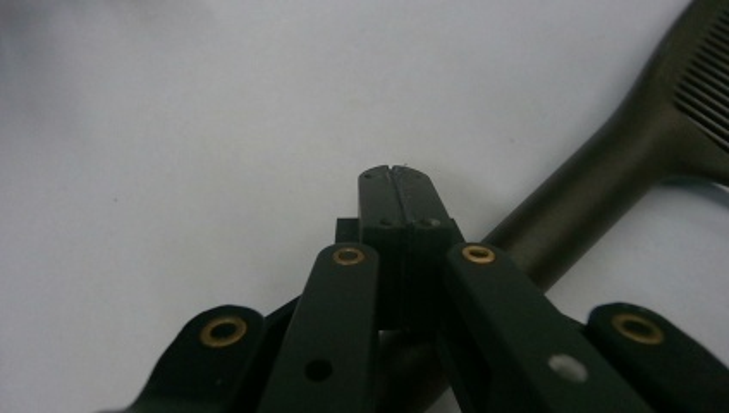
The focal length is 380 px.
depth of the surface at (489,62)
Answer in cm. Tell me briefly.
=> From the viewpoint of this photo, the surface at (489,62) is 12.3 cm away.
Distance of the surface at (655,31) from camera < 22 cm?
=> Yep
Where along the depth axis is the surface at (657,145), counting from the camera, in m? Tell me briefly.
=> From the viewpoint of this photo, the surface at (657,145) is 0.090 m away.
